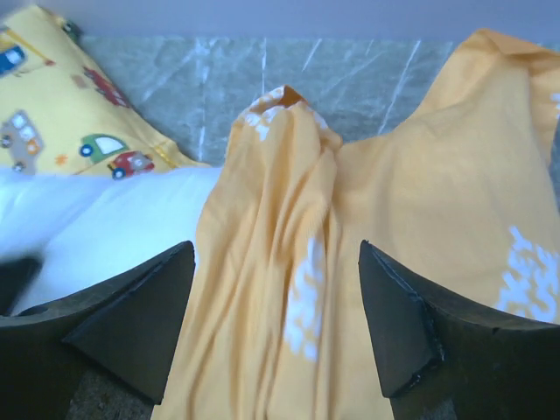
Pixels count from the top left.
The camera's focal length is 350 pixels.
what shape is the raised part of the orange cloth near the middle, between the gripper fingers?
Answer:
It's a long, narrow bunched ridge of folds running up the image.
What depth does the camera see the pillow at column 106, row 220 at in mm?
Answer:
294 millimeters
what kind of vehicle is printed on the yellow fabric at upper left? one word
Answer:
Cars
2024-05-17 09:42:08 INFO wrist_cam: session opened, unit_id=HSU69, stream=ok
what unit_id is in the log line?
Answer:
HSU69
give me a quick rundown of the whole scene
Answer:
A light orange cloth with white patterned areas lies bunched up in front of two black gripper fingers. To the left are a plain white padded item and a yellow pillow with a printed design. They're on a grey surface with light streaks.
